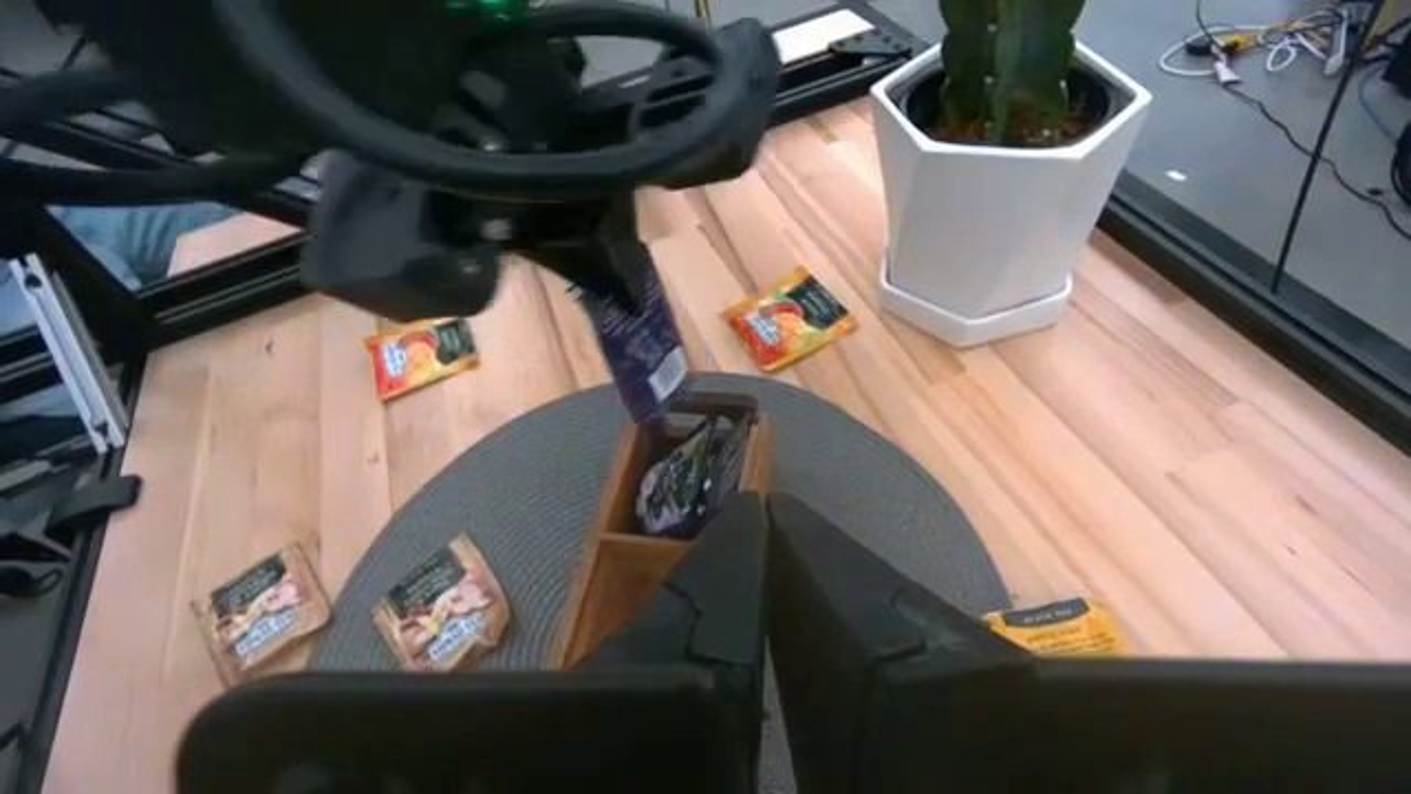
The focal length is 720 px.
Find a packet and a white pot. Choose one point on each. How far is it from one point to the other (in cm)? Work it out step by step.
Packet: at (790, 318), depth: about 49.7 cm
White pot: at (993, 208), depth: about 38.0 cm
Difference across the image: about 10.5 cm
Depth difference = 49.7 - 38.0 = 11.7 cm
Distance = sqrt(difference across the image^2 + depth difference^2) = sqrt(10.5^2 + 11.7^2) = 15.7 cm
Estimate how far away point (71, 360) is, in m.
0.529
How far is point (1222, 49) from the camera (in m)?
2.120
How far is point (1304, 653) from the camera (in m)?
0.316
